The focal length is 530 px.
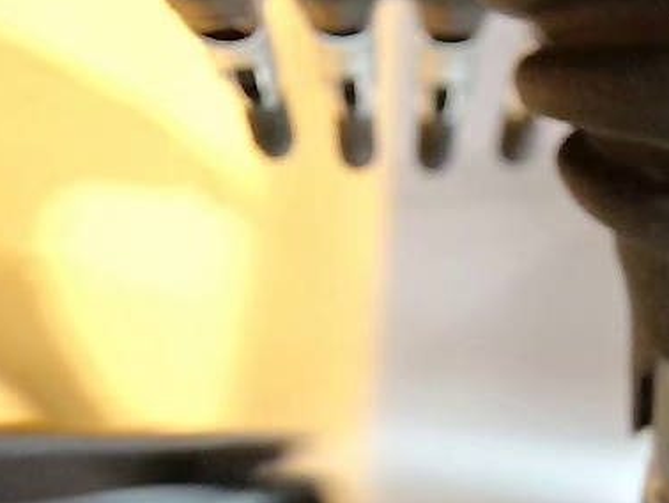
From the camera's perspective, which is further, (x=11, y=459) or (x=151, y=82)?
(x=151, y=82)

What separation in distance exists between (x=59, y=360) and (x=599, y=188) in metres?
0.121

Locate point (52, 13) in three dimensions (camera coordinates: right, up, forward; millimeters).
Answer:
(-64, 54, 128)

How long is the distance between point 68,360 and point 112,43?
3.18 inches

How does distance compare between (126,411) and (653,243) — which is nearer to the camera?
(653,243)

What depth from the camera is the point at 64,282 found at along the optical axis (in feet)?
0.419

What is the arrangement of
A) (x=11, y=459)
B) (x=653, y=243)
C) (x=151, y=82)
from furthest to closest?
(x=151, y=82) > (x=11, y=459) > (x=653, y=243)

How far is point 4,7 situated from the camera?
0.118m

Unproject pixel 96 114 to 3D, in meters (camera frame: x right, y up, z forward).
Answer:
(-0.059, 0.034, 0.139)

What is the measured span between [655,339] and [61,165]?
0.125 metres

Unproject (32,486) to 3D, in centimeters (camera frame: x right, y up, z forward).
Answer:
(-6.6, -5.2, 12.2)

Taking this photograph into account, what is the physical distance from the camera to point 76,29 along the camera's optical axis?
0.134 metres

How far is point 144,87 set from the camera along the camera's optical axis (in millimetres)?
155

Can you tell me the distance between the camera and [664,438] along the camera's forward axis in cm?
6.9

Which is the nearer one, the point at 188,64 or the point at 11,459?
the point at 11,459

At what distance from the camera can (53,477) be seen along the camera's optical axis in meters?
0.128

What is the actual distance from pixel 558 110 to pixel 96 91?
0.382 feet

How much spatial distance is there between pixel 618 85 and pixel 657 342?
0.104ft

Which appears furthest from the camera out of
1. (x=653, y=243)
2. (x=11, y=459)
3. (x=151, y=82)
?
(x=151, y=82)

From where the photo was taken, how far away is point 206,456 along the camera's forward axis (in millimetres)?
174

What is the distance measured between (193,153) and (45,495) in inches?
4.01

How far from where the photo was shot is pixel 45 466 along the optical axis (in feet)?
0.421

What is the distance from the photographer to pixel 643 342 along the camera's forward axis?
6.6cm
